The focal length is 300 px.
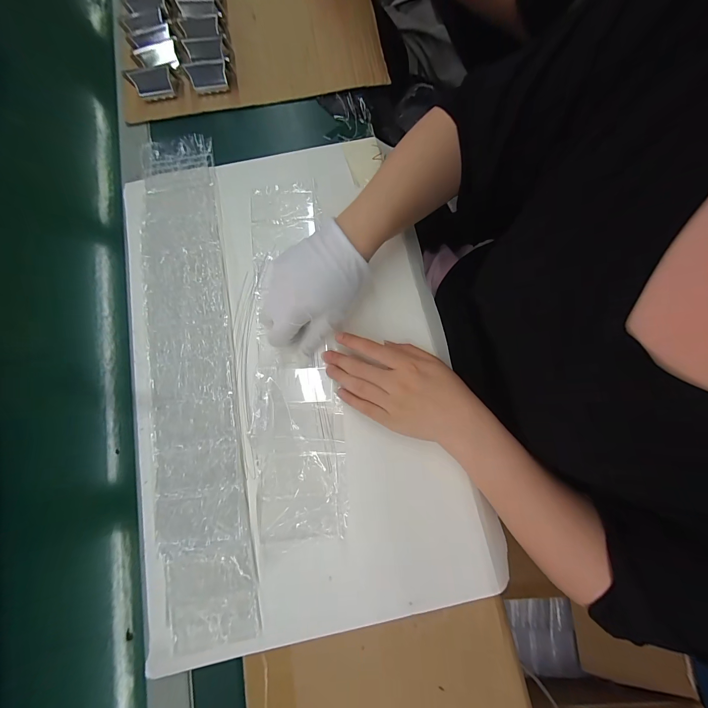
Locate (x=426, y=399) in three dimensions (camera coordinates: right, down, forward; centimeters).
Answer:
(7.0, 4.3, 29.1)

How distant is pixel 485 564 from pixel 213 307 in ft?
1.32

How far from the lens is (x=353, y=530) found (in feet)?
1.01

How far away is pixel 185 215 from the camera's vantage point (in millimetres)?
378

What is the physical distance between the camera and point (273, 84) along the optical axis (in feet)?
1.42

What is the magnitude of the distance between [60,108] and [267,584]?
42.31 inches

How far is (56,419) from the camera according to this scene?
2.410ft

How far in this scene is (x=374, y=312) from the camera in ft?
1.18

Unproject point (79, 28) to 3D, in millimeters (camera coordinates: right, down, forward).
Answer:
(-991, -1174, 1098)

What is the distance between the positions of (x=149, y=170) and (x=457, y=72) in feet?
2.03

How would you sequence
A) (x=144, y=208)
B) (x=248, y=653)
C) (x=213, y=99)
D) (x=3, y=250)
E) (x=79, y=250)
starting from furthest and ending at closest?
(x=79, y=250), (x=3, y=250), (x=213, y=99), (x=144, y=208), (x=248, y=653)

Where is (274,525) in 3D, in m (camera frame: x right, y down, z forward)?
(-0.081, 0.174, 0.309)

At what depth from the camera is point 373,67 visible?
1.375 ft

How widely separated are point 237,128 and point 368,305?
0.31 metres

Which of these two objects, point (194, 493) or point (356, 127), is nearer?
point (194, 493)

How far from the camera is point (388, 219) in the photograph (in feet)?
0.98

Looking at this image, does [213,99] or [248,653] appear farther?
[213,99]

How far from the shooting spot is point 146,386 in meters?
0.34

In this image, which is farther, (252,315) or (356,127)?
(356,127)

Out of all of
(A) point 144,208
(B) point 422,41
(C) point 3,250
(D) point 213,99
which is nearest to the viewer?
(A) point 144,208

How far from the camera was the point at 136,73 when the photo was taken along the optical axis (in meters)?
0.41

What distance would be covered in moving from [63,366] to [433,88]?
3.460 feet

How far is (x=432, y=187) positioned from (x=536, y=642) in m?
0.95
